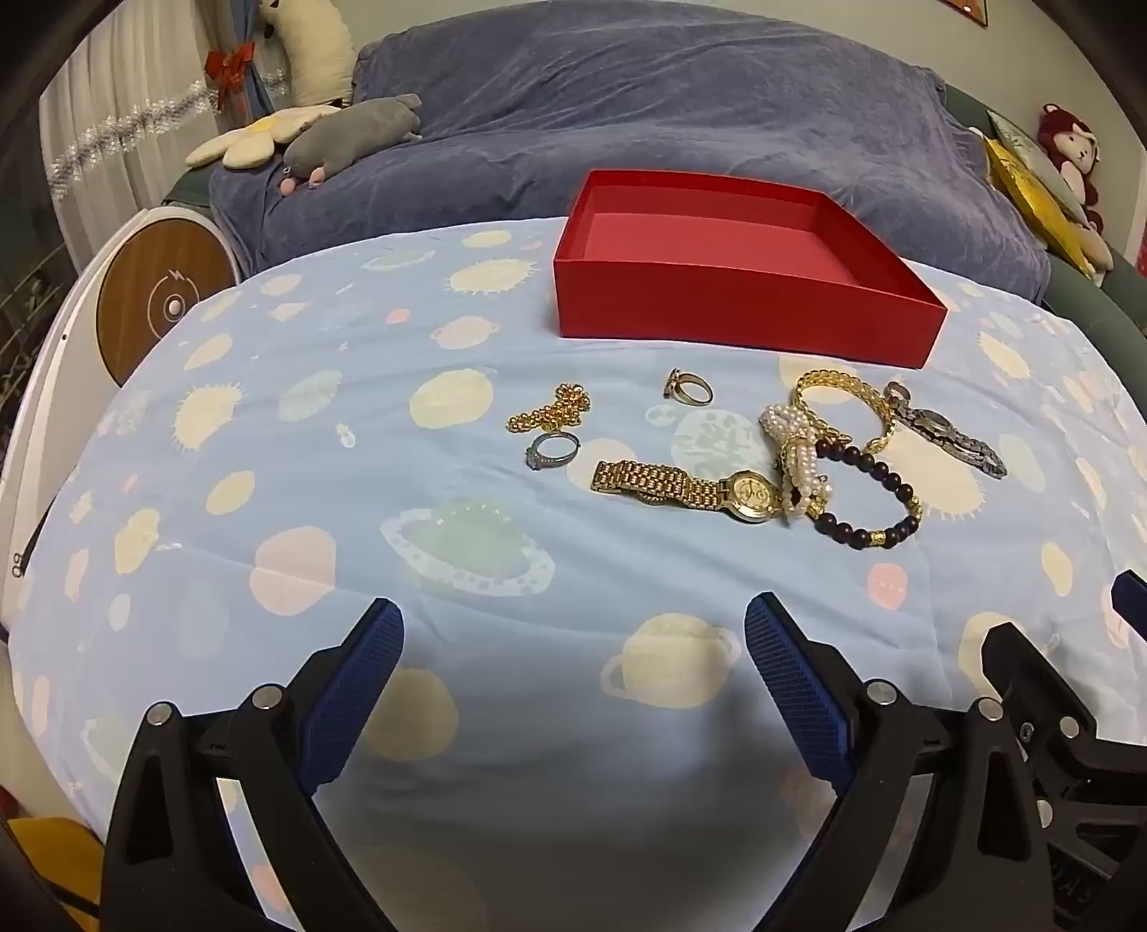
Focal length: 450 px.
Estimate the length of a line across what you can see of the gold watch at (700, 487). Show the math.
True size ≈ 7.6 cm
Edges: (596, 468), (779, 502)
Apparent size = √((779 - 596)² + (502 - 468)²) = 186 px
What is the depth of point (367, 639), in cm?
9.3
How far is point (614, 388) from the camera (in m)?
0.216
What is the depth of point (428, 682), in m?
0.131
